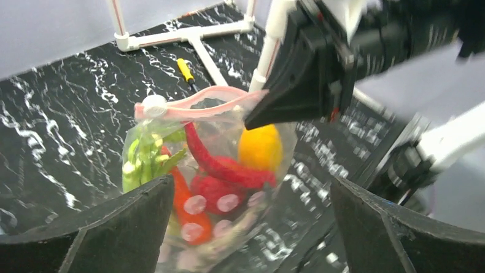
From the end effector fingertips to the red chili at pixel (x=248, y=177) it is 0.161 m.
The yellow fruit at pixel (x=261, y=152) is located 0.161 m from the end effector's fingertips.
